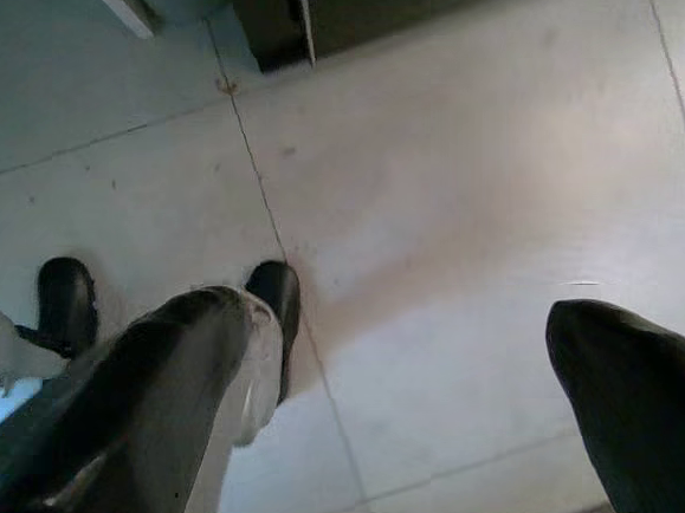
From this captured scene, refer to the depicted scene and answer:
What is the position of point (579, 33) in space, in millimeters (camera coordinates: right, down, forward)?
(299, -282, 595)

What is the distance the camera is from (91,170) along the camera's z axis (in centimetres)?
61.7

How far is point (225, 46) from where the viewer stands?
58.4 centimetres

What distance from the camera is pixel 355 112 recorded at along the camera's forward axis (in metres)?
0.597

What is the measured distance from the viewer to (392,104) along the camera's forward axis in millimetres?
594

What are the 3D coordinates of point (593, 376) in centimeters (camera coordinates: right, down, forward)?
(4.5, 2.2, 8.5)

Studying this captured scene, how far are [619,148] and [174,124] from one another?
57.3 cm

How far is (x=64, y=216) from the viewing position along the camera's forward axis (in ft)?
2.070

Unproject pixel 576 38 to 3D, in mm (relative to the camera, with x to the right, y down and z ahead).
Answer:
(296, -276, 596)

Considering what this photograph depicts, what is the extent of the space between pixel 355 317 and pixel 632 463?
1.831 ft

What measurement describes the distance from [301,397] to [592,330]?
23.42 inches

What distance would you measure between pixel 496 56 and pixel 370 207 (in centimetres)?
24.4

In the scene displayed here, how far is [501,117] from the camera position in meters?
0.600

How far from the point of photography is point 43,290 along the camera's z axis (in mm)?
588

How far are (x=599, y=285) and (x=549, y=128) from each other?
8.61 inches

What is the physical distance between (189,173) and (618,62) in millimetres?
565

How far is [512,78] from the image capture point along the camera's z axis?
59.6 centimetres

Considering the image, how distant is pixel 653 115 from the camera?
612 millimetres
